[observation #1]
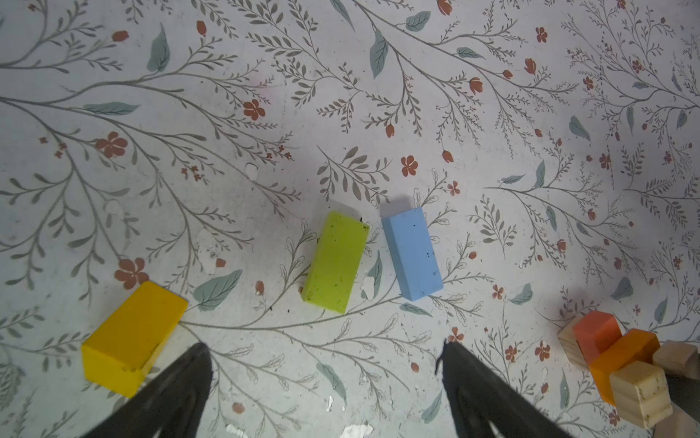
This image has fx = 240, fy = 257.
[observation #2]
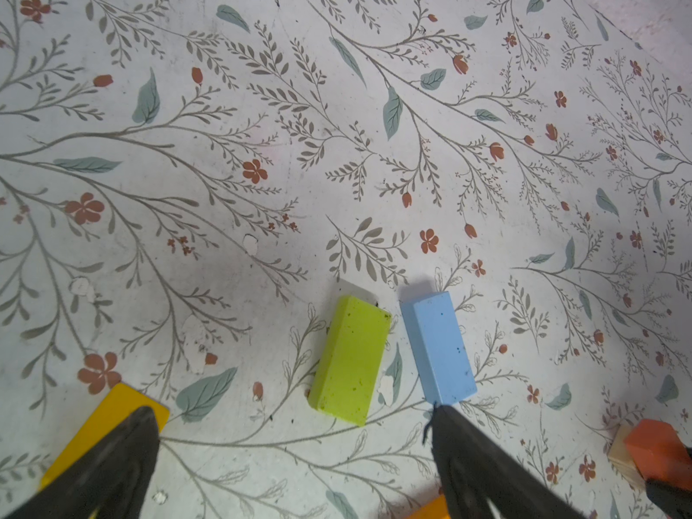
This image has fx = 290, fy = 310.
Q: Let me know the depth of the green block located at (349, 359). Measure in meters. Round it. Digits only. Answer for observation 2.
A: 0.16
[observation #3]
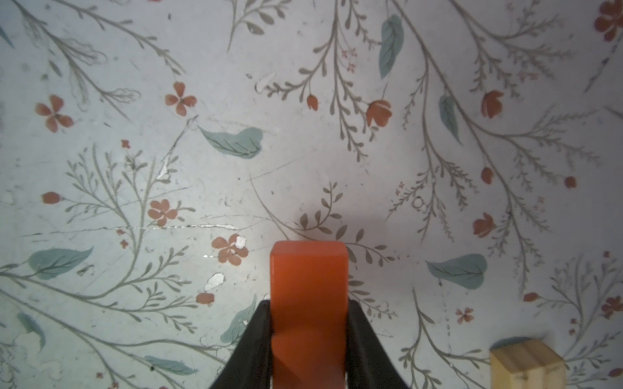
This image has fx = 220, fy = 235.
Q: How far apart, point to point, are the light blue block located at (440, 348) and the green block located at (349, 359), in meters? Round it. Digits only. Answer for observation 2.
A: 0.06
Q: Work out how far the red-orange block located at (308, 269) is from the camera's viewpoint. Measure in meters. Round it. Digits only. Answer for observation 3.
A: 0.08
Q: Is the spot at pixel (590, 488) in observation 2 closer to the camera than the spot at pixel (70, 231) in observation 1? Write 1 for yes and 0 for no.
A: 0
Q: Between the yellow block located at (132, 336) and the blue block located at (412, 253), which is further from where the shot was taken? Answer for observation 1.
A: blue block
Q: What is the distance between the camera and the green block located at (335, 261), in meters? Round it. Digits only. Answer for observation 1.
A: 0.17
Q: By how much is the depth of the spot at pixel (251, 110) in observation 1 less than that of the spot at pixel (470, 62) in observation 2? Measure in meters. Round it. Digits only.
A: 0.09
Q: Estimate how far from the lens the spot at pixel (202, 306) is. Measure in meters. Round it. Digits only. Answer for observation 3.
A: 0.11
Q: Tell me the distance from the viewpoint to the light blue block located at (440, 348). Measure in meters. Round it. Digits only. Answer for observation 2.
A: 0.19
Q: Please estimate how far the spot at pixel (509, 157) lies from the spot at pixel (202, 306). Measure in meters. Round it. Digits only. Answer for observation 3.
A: 0.17
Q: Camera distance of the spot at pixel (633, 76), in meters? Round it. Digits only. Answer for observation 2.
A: 0.37
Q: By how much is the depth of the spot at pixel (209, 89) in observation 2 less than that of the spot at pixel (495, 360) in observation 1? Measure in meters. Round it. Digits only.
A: 0.04
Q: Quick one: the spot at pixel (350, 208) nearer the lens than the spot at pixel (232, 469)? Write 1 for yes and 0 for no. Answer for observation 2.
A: 0
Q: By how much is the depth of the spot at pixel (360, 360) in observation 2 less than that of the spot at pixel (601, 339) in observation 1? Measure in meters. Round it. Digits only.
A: 0.03
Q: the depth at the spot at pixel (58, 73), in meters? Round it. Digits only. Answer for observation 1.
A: 0.15
